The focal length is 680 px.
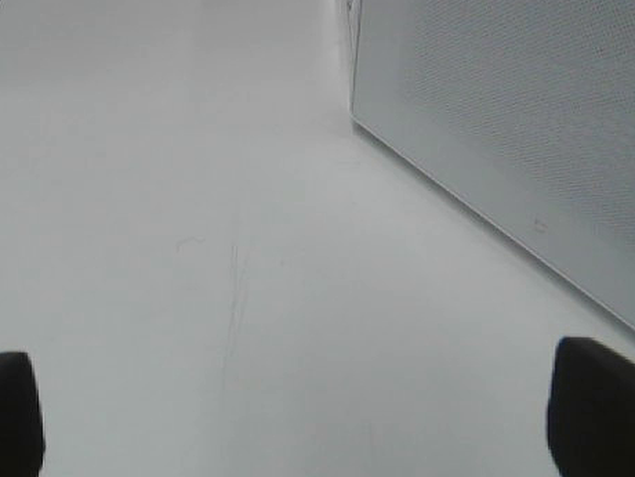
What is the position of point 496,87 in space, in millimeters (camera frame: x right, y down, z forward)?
(104, -87, 398)

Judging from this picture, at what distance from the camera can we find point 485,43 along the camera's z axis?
38.8 centimetres

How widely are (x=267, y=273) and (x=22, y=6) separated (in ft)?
1.35

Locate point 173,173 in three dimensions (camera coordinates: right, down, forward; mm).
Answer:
(-108, -48, 505)

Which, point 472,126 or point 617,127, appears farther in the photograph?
point 472,126

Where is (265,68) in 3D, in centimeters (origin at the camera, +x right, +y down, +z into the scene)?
(-4.5, -14.8, 59.2)

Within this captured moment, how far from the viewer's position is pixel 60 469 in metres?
0.36

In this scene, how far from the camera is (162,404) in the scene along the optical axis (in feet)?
1.25

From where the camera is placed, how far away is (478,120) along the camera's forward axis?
1.392 feet

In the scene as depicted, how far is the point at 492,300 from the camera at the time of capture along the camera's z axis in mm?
433

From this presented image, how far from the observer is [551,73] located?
363 millimetres

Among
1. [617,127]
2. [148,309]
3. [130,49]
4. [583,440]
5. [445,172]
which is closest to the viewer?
[583,440]

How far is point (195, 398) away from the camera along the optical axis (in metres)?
0.39

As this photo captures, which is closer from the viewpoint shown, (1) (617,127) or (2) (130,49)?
(1) (617,127)

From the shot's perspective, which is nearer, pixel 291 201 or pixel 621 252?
pixel 621 252

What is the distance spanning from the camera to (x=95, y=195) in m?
0.49

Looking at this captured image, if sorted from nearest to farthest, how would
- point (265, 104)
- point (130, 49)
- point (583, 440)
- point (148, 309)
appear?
point (583, 440), point (148, 309), point (265, 104), point (130, 49)

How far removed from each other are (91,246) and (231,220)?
9.5 cm

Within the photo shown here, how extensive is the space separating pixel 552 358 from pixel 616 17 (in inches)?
7.62

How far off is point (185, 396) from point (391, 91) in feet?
0.81

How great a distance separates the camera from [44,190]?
492 mm

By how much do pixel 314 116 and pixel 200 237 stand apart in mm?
151
